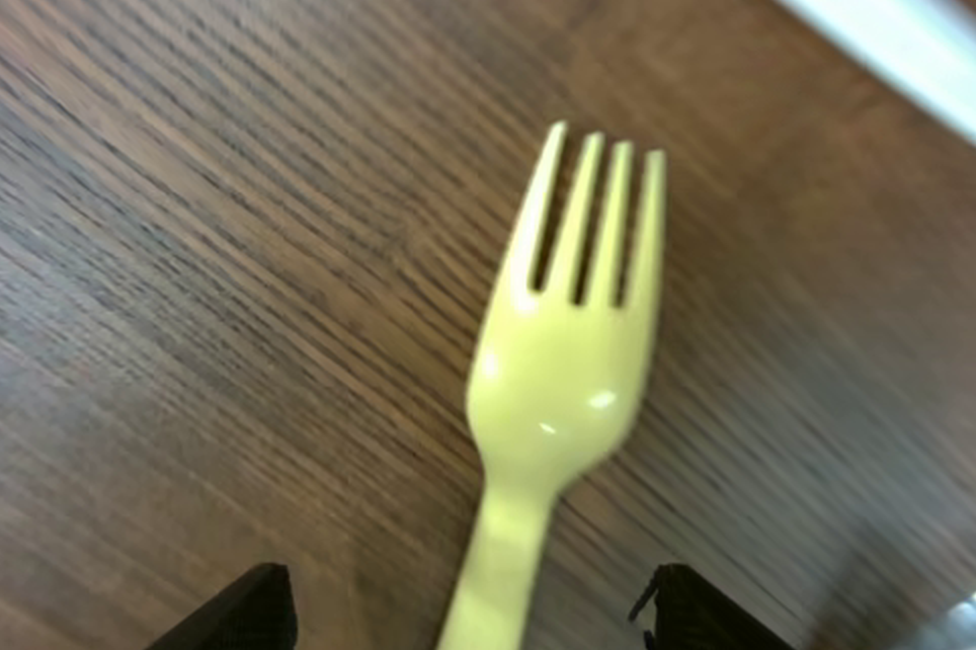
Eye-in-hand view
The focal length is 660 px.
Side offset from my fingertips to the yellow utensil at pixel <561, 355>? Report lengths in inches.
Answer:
right 0.5 in
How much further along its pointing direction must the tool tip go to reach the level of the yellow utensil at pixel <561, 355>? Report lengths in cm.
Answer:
2.2 cm
